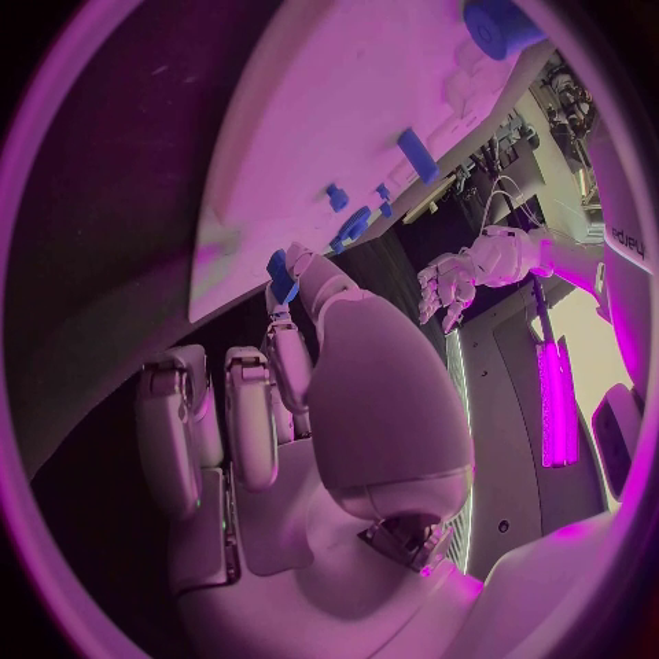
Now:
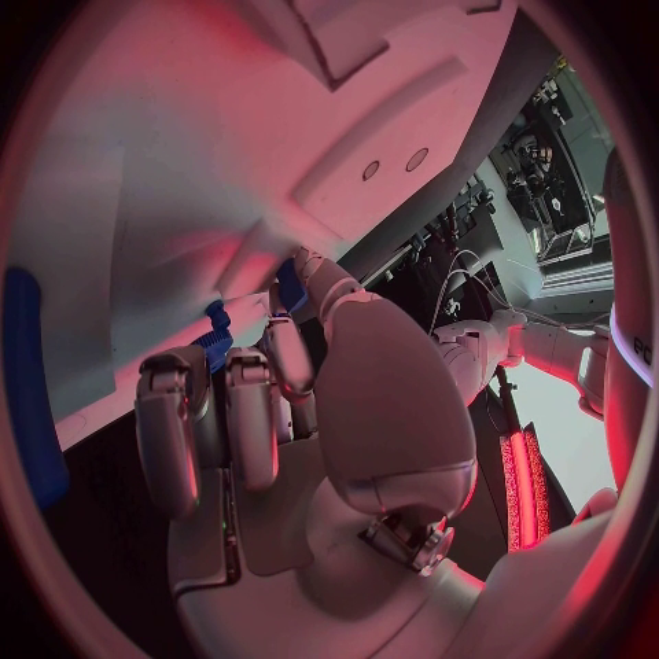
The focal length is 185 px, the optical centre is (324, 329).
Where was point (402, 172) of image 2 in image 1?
[464, 127]
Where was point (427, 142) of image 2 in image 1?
[476, 114]
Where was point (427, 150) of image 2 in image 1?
[476, 116]
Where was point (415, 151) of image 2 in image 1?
[471, 119]
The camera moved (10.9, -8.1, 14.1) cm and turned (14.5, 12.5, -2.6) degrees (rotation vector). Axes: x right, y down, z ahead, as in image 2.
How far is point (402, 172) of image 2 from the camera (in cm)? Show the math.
In image 1: (464, 127)
Lens distortion: too large to triangulate
Depth by eye ≈ 11.3 cm
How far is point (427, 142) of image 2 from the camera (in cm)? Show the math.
In image 1: (476, 114)
Lens distortion: too large to triangulate
Depth by eye ≈ 8.9 cm
